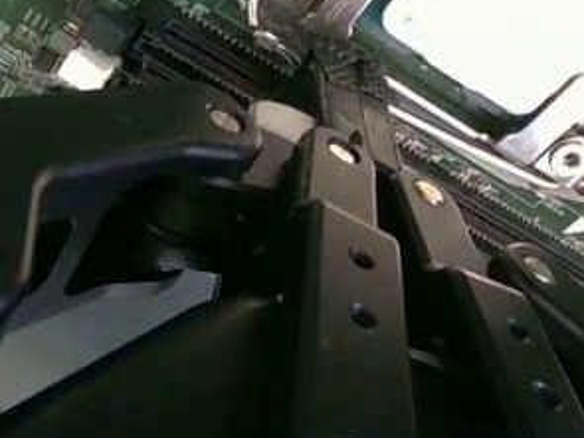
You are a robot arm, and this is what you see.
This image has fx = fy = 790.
Q1. Camera distance of the surface at (24,76)?
A1. About 165 mm

Q2. What's the z-distance of the surface at (341,217) from the camera?
A2. About 100 mm

Q3. What is the distance between the surface at (389,304) and the surface at (208,244), measured point to point?
A3. About 32 mm

Q4. What distance is the surface at (208,244) from the camera at?
A4. About 111 mm

Q5. What's the spatial distance between the surface at (240,341) and the surface at (24,76)?
A5. About 107 mm

Q6. Which is closer to where the photo was taken from, the surface at (193,213) or the surface at (111,377)?
A6. The surface at (111,377)

Q7. What distance is the surface at (240,341) from the camera at?
A7. About 82 mm

Q8. Quick one: depth of the surface at (389,304)?
A8. About 89 mm

